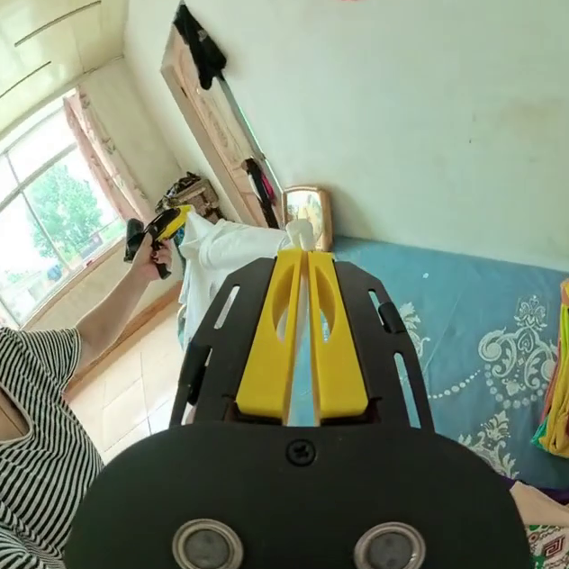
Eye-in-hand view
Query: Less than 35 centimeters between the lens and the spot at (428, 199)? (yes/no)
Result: No
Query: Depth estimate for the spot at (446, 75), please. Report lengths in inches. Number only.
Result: 17
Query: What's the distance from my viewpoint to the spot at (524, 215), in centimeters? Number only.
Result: 51
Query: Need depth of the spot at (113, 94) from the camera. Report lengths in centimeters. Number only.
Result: 222
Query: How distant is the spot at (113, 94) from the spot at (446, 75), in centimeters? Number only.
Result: 366
